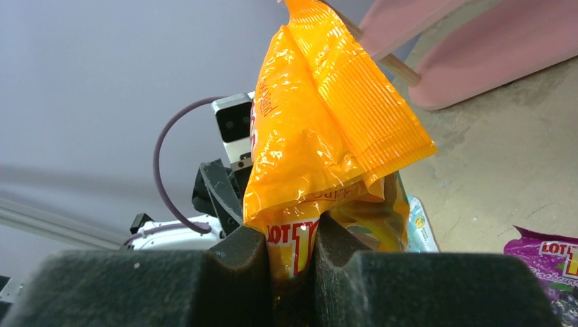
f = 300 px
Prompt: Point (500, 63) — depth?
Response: 46.7 centimeters or so.

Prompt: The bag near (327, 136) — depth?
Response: 10.4 centimeters or so.

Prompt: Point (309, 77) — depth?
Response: 12.0 centimeters or so.

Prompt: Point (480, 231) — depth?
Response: 40.9 centimeters or so.

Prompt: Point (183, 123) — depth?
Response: 69.3 centimeters or so.

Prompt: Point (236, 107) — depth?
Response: 30.0 centimeters or so.

